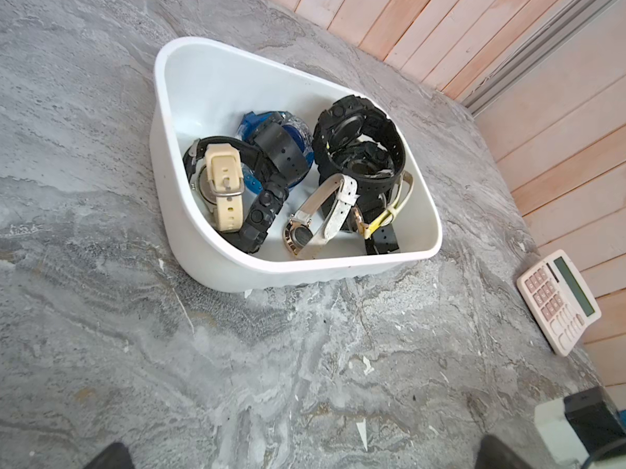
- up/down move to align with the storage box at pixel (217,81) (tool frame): 7.8 centimeters up
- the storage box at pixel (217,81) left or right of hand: left
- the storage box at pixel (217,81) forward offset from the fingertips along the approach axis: 22.3 centimeters
